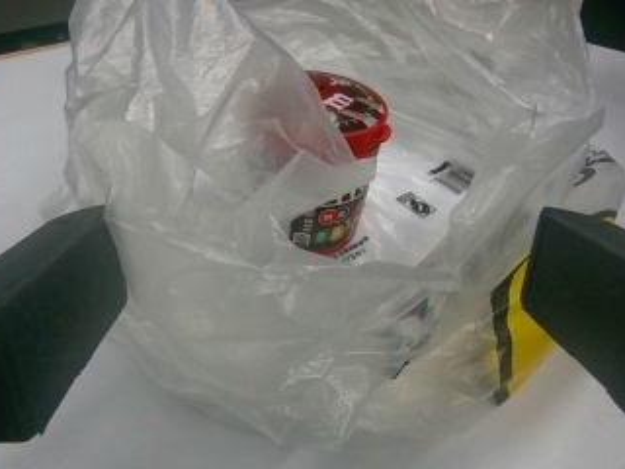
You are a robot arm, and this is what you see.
(1) From where this photo was taken, how far away is the point at <487, 92>?
(A) 15 cm
(B) 28 cm
Solution: B
(2) what depth is the point at <436, 426> at
(A) 7 cm
(B) 15 cm
Solution: B
(3) what depth is the point at <133, 428> at
(A) 8 cm
(B) 15 cm
Solution: B
(4) In this picture, how far from the camera is the point at <389, 358>?
(A) 7 cm
(B) 20 cm
(C) 4 cm
(D) 12 cm
Solution: D
(5) So how far away from us is the point at <600, 63> in this picture?
(A) 92 cm
(B) 52 cm
Solution: B
(6) camera-to-point at <350, 94> minus camera-to-point at <18, 264>?
(A) 13 cm
(B) 7 cm
Solution: A
